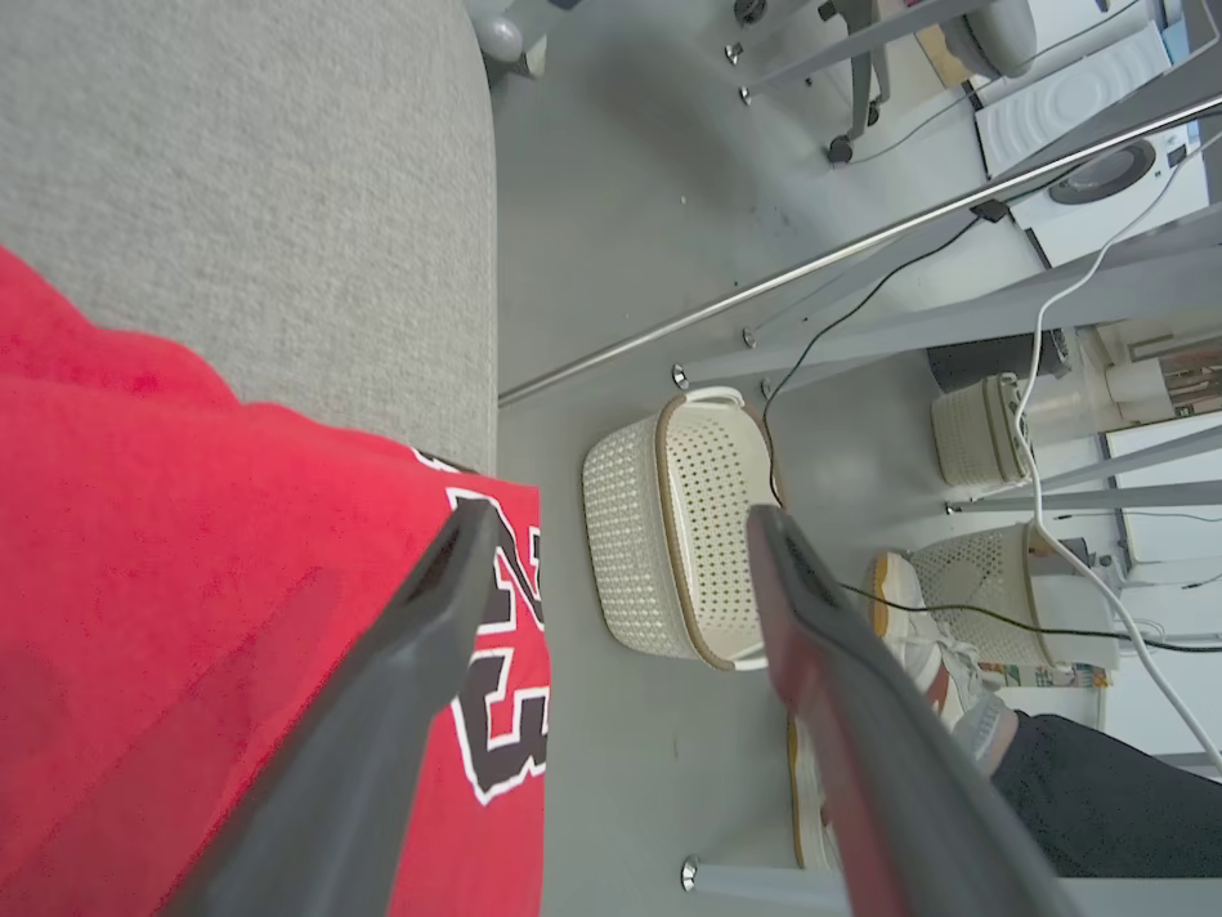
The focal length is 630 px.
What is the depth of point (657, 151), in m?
1.190
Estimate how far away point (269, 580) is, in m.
0.155
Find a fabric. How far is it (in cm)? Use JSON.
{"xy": [216, 156], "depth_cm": 17.6}
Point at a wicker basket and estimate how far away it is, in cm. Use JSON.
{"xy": [984, 459], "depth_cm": 184.6}
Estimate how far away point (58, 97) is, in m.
0.148
